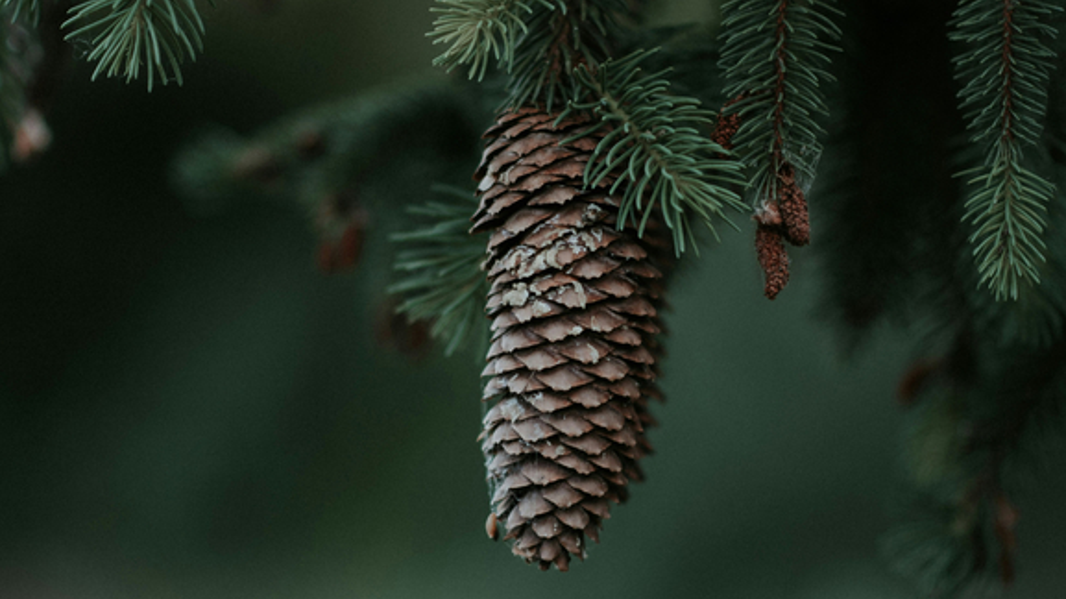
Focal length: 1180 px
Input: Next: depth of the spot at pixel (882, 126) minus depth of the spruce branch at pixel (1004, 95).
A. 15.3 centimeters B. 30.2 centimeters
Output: A.
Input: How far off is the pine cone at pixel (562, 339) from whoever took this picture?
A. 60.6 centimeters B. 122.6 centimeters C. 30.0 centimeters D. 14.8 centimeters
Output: C.
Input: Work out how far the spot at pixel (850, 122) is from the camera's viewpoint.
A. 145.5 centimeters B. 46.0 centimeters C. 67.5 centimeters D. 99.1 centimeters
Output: B.
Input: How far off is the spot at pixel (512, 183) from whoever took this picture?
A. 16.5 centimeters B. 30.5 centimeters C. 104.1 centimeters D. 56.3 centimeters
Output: B.
